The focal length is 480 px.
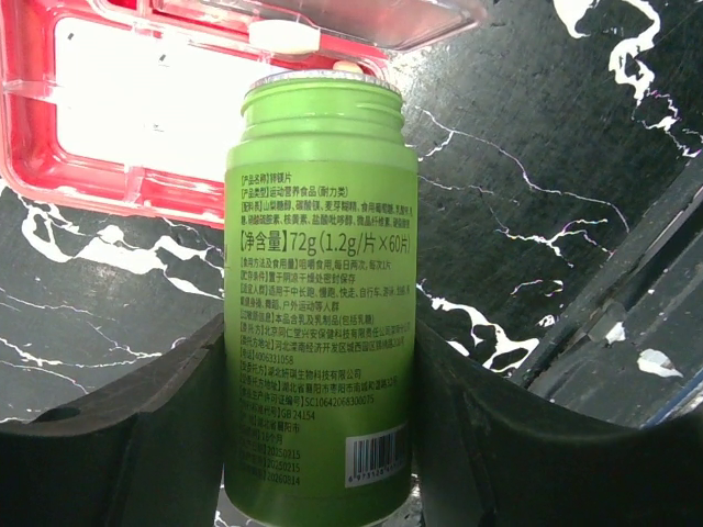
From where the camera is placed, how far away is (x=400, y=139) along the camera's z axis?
112mm

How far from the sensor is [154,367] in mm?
98

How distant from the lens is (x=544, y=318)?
8.50 inches

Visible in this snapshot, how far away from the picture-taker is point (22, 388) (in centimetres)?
19.7

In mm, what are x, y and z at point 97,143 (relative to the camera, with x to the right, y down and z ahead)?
(-84, -40, 153)

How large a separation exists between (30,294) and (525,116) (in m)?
0.198

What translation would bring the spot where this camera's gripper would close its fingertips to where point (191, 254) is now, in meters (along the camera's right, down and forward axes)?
(-0.051, -0.023, 0.030)

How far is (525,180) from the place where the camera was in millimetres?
183

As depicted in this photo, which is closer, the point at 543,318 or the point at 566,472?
the point at 566,472

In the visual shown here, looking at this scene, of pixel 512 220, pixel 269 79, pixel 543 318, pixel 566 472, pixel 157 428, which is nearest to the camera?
pixel 566 472

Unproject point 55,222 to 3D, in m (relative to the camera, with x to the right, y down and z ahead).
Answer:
(-0.108, -0.015, 0.166)

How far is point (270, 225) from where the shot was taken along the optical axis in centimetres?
10.1

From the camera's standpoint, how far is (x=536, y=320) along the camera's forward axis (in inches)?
8.49

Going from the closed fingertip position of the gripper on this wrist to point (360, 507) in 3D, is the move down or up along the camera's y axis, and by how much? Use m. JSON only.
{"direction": "down", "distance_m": 0.035}

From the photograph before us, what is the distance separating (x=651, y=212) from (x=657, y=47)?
64 mm

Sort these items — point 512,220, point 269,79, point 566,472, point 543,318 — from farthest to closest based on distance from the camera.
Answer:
1. point 543,318
2. point 512,220
3. point 269,79
4. point 566,472

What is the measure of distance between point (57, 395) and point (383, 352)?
172mm

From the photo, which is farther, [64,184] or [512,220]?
[512,220]

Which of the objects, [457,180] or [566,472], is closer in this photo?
[566,472]

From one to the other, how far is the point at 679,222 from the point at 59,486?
0.232 meters

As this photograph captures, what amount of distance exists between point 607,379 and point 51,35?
0.273 meters

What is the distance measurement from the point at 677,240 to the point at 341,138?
0.588ft

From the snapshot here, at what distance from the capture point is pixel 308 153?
0.326 ft

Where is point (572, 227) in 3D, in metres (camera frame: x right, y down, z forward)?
(0.089, -0.014, 0.195)

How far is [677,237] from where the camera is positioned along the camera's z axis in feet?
0.682

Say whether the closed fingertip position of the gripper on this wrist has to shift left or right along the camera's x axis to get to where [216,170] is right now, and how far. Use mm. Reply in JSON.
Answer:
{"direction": "left", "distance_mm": 36}

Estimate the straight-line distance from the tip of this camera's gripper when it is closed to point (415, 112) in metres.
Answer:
0.080
